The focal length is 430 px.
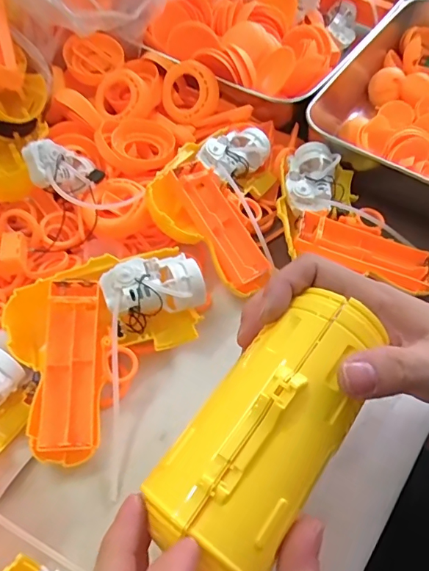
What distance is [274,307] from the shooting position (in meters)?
0.20

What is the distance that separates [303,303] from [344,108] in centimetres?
39.1

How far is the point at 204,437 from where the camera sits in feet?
0.57

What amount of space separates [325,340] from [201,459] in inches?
2.83

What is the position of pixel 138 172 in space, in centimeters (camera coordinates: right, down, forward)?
(-6.9, -10.3, 39.1)

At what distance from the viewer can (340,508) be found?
270 mm

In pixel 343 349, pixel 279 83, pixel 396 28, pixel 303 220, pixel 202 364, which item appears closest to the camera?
pixel 343 349

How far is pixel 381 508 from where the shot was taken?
26.5cm

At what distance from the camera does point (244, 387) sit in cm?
18.4

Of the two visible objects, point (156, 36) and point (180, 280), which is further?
point (156, 36)

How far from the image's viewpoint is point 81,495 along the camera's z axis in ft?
0.88

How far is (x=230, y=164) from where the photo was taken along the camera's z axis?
1.197ft

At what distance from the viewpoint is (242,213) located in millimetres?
356

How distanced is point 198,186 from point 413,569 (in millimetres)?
317

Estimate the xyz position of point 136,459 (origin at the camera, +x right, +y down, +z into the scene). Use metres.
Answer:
(-0.050, 0.112, 0.279)

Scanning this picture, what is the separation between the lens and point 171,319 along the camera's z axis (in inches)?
12.55

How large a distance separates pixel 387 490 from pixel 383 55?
460mm

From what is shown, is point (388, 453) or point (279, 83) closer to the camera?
point (388, 453)

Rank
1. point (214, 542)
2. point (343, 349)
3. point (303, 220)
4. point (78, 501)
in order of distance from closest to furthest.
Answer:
point (214, 542)
point (343, 349)
point (78, 501)
point (303, 220)

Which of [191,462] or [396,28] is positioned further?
[396,28]

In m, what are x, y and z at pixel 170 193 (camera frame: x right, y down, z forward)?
(-0.036, -0.075, 0.352)

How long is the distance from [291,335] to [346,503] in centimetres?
14.5

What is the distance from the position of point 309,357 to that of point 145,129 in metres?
0.30
